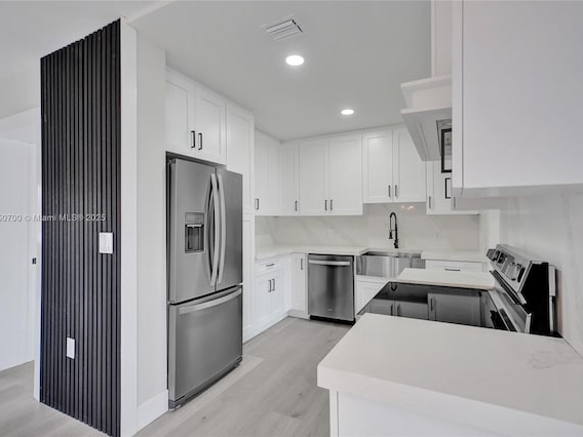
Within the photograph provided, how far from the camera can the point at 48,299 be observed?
2234mm

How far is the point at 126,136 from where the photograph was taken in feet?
6.07

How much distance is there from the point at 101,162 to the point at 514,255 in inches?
87.8

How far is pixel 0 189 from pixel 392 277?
389 centimetres

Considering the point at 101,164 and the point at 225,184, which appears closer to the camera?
the point at 101,164

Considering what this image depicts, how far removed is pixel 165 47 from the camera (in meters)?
2.09

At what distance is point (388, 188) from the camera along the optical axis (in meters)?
3.71

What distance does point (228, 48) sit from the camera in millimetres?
2082

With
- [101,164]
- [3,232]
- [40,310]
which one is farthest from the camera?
[3,232]

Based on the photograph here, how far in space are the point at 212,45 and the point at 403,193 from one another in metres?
2.57

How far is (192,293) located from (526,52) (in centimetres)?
217

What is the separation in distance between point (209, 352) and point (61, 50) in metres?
2.37

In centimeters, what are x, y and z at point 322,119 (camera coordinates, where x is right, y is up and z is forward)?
(36, 112, 350)

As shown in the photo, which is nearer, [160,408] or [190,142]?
[160,408]

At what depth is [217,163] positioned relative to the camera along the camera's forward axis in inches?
110

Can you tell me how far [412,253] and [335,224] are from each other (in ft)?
4.05

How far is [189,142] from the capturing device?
2.44 metres

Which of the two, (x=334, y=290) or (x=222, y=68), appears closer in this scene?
(x=222, y=68)

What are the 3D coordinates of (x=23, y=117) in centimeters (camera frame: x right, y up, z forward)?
(-211, 80, 252)

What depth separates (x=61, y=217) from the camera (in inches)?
85.4

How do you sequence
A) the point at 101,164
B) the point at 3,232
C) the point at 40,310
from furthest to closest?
1. the point at 3,232
2. the point at 40,310
3. the point at 101,164

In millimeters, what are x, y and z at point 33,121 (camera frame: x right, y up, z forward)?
(-1995, 751, 2476)

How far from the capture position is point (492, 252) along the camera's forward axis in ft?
5.29
